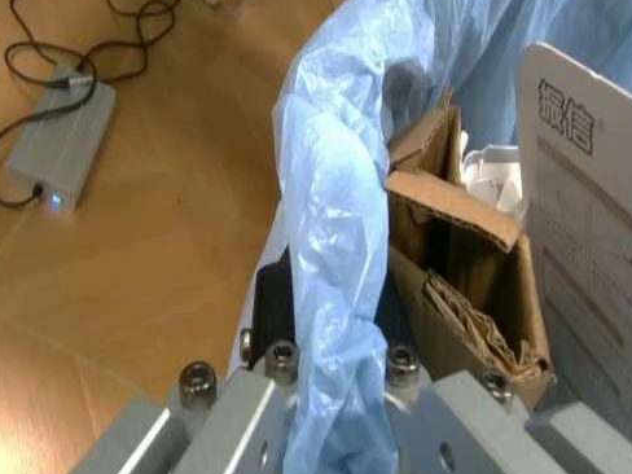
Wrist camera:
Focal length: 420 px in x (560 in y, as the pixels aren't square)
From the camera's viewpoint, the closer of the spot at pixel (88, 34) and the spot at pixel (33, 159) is the spot at pixel (33, 159).
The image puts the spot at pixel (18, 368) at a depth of 27.2 inches.
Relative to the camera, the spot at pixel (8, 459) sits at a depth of 25.0 inches.
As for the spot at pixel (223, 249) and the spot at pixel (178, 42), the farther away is the spot at pixel (178, 42).
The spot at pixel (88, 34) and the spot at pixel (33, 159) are 14.5 inches apart.
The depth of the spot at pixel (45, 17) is 40.1 inches.
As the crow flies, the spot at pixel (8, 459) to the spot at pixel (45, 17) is 31.8 inches.
